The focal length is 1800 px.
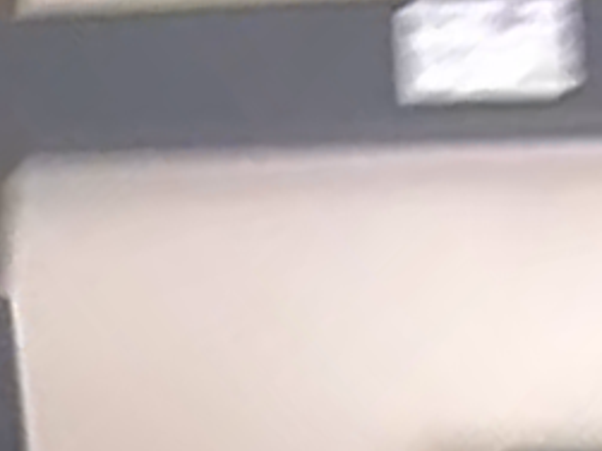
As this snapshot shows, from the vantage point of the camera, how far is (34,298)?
2.177 feet

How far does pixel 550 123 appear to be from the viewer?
679 mm

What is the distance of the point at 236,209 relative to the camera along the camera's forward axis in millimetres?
675

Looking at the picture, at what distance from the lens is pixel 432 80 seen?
2.183ft

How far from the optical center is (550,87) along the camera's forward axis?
2.207 ft
